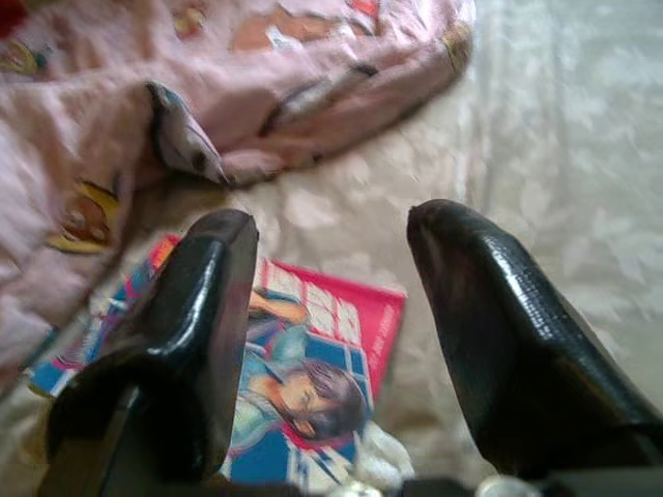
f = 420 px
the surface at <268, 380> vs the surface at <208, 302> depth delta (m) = 0.194
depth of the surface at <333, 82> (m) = 0.408
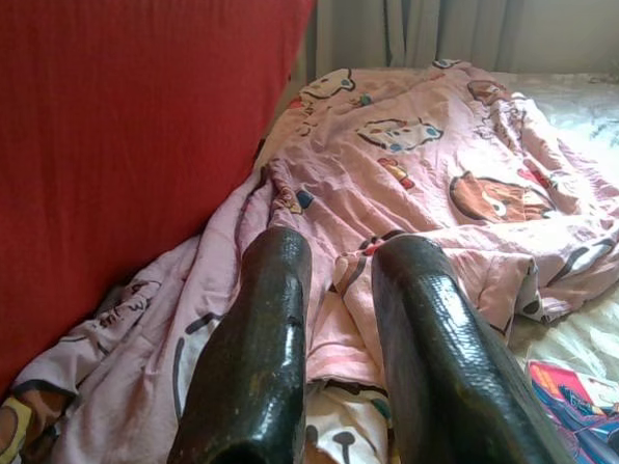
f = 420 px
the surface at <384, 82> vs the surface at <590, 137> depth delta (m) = 0.213
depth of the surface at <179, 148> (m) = 0.476
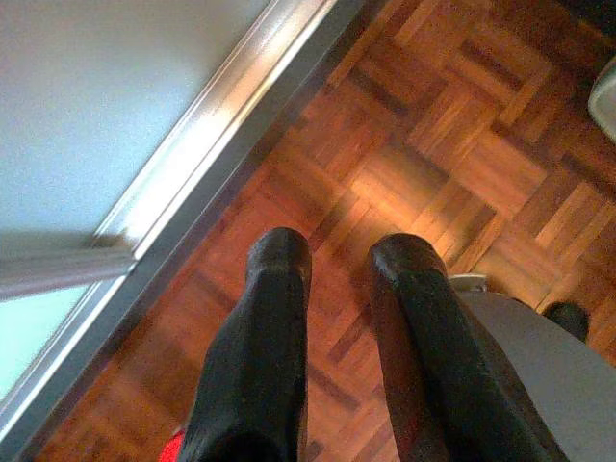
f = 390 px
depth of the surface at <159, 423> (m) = 0.691
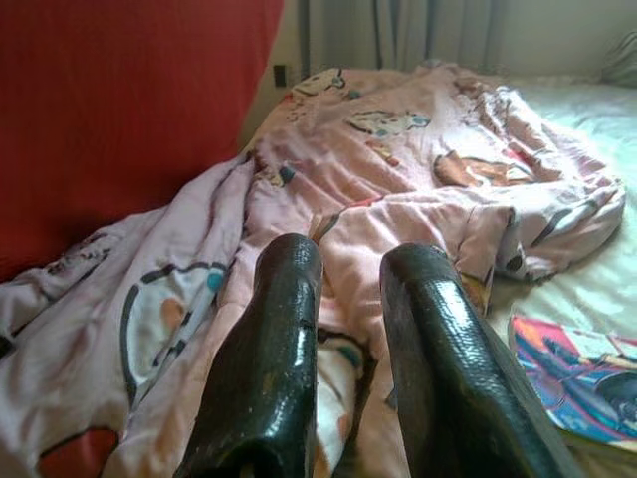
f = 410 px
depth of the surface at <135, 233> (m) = 0.478
